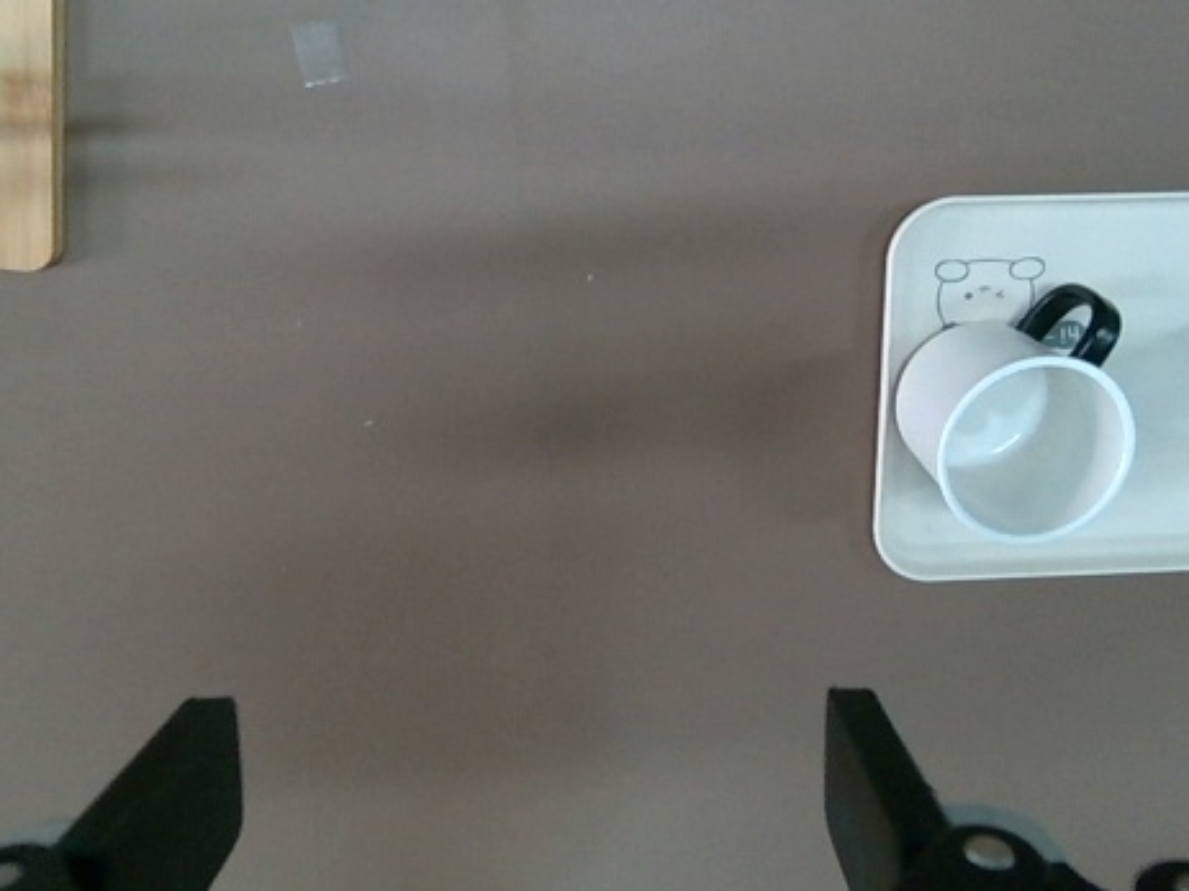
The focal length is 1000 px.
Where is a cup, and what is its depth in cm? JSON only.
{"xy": [1018, 424], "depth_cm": 55.2}
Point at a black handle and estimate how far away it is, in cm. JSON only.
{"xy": [1064, 301], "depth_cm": 52.2}
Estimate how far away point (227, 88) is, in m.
0.49
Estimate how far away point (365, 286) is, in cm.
52.1
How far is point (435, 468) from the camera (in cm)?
54.8
